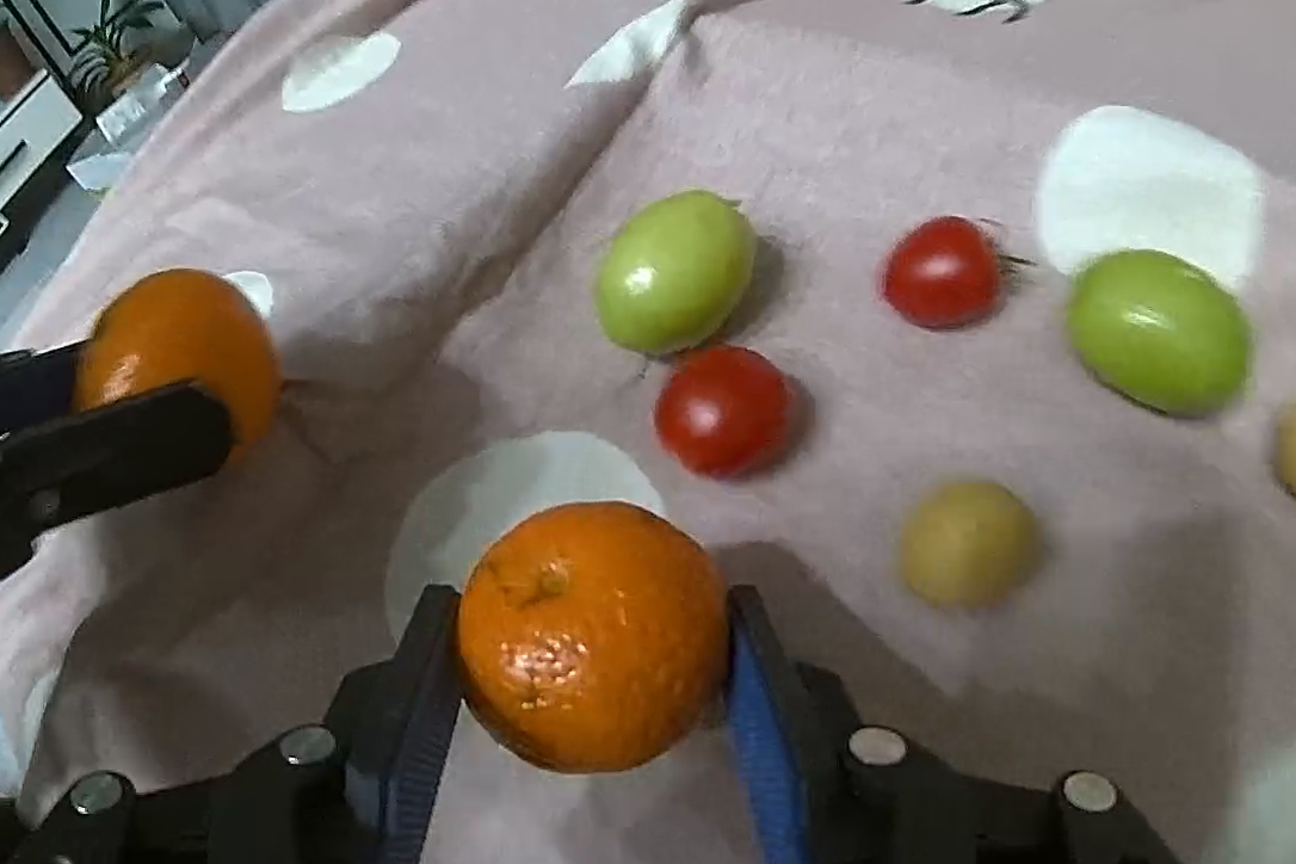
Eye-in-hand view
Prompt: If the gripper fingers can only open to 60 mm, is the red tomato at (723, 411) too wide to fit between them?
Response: No.

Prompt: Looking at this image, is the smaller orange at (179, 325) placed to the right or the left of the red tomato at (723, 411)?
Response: Left.

